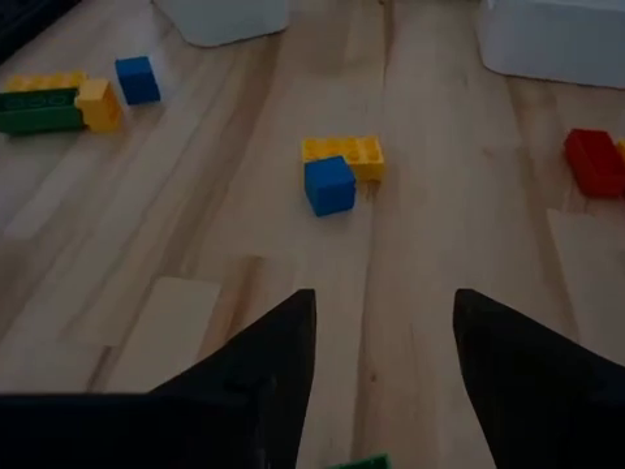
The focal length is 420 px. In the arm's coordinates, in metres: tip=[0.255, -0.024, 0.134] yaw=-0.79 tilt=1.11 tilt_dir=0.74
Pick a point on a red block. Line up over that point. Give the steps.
Red block: pixel (595, 160)
Where the gripper would land: (347, 467)
Offset right in the image ~ 0.199 m
Offset up in the image ~ 0.222 m
Image right, in the arm's axes = (cos(yaw), sin(yaw)) = (cos(-0.79), sin(-0.79)) = (0.704, -0.710)
Image up, in the arm's axes = (-sin(yaw), cos(yaw)) = (0.710, 0.704)
Move = offset right * image right + offset up * image up = 0.199 * (0.704, -0.710) + 0.222 * (0.710, 0.704) = (0.298, 0.015) m
Goal = tip + move = (0.255, -0.024) + (0.298, 0.015) = (0.553, -0.009) m
Length of the move = sqrt(0.298**2 + 0.015**2) = 0.298 m
Lined up before moving (within 0.02 m)? 0.298 >= 0.02, so no
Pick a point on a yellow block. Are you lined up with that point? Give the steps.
Yellow block: pixel (361, 150)
Where the gripper would land: (347, 467)
Offset right in the image ~ 0.007 m
Offset up in the image ~ 0.221 m
Image right, in the arm's axes = (cos(yaw), sin(yaw)) = (cos(-0.79), sin(-0.79)) = (0.704, -0.710)
Image up, in the arm's axes = (-sin(yaw), cos(yaw)) = (0.710, 0.704)
Move = offset right * image right + offset up * image up = 0.007 * (0.704, -0.710) + 0.221 * (0.710, 0.704) = (0.162, 0.151) m
Goal = tip + move = (0.255, -0.024) + (0.162, 0.151) = (0.417, 0.127) m
Length of the move = sqrt(0.162**2 + 0.151**2) = 0.221 m
Lined up (within 0.02 m)? 0.221 >= 0.02, so no
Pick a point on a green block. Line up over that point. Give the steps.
Green block: pixel (30, 111)
Where the gripper would land: (347, 467)
Offset right in the image ~ -0.264 m
Offset up in the image ~ 0.246 m
Image right, in the arm's axes = (cos(yaw), sin(yaw)) = (cos(-0.79), sin(-0.79)) = (0.704, -0.710)
Image up, in the arm's axes = (-sin(yaw), cos(yaw)) = (0.710, 0.704)
Move = offset right * image right + offset up * image up = -0.264 * (0.704, -0.710) + 0.246 * (0.710, 0.704) = (-0.011, 0.361) m
Goal = tip + move = (0.255, -0.024) + (-0.011, 0.361) = (0.244, 0.337) m
Length of the move = sqrt((-0.011)**2 + 0.361**2) = 0.361 m
Lined up before moving (within 0.02 m)? 0.361 >= 0.02, so no
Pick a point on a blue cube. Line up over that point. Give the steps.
Blue cube: pixel (328, 175)
Where the gripper would land: (347, 467)
Offset right in the image ~ -0.018 m
Offset up in the image ~ 0.180 m
Image right, in the arm's axes = (cos(yaw), sin(yaw)) = (cos(-0.79), sin(-0.79)) = (0.704, -0.710)
Image up, in the arm's axes = (-sin(yaw), cos(yaw)) = (0.710, 0.704)
Move = offset right * image right + offset up * image up = -0.018 * (0.704, -0.710) + 0.180 * (0.710, 0.704) = (0.115, 0.139) m
Goal = tip + move = (0.255, -0.024) + (0.115, 0.139) = (0.370, 0.115) m
Length of the move = sqrt(0.115**2 + 0.139**2) = 0.180 m
Lined up before moving (within 0.02 m)? 0.180 >= 0.02, so no
